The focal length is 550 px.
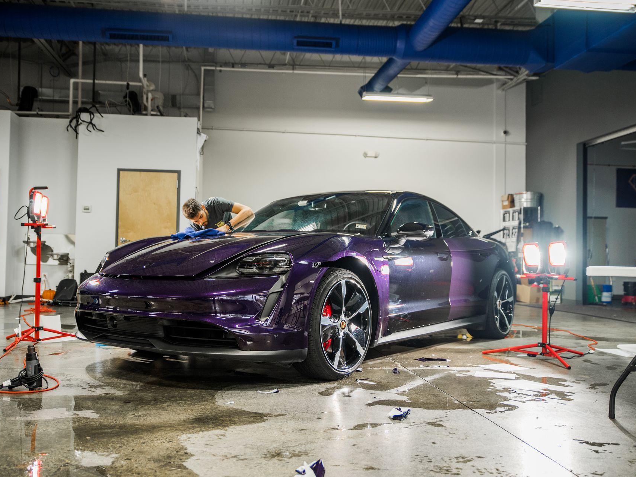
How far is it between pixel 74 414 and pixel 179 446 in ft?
2.27

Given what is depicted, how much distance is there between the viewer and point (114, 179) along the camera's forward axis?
978 cm

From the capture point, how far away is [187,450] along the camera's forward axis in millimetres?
2006

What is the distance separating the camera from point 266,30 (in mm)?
8329

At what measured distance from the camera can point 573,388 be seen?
10.6 feet

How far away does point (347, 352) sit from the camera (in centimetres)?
336

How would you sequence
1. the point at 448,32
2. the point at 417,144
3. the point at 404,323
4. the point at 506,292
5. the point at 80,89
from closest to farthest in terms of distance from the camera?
the point at 404,323, the point at 506,292, the point at 448,32, the point at 80,89, the point at 417,144

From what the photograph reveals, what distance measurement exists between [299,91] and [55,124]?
542 centimetres

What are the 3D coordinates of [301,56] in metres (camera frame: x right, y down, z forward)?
(-0.40, -4.22, 12.74)

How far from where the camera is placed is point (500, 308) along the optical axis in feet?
17.0

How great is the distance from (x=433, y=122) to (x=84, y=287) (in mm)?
11435

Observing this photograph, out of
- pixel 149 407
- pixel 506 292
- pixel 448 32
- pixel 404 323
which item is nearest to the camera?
pixel 149 407

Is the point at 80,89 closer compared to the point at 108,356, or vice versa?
the point at 108,356

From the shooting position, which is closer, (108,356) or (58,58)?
(108,356)

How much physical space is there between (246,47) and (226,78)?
14.2ft

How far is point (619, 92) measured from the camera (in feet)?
33.0

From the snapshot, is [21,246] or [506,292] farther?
[21,246]

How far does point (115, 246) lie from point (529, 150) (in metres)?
9.86

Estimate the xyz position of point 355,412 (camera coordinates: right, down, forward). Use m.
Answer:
(0.18, 0.81, 2.57)

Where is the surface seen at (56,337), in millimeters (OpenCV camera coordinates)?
(-2279, 860, 4730)

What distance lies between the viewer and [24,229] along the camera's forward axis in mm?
9935

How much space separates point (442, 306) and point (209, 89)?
967cm

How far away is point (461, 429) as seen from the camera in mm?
2349
